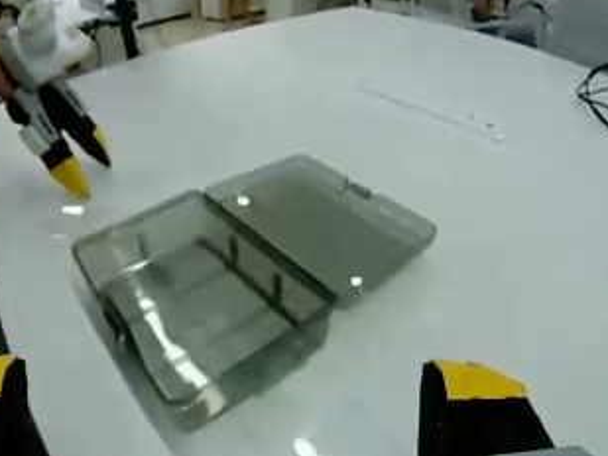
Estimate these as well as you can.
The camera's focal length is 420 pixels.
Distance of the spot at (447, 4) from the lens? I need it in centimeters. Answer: 187.7 cm.
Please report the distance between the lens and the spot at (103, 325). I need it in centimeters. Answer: 27.6 cm.
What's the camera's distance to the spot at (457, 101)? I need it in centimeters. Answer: 59.7 cm.
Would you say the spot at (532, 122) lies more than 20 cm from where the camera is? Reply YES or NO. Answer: YES.
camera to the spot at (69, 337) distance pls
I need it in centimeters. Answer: 26.3 cm.
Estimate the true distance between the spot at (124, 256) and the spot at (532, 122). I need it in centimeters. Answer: 57.0 cm.
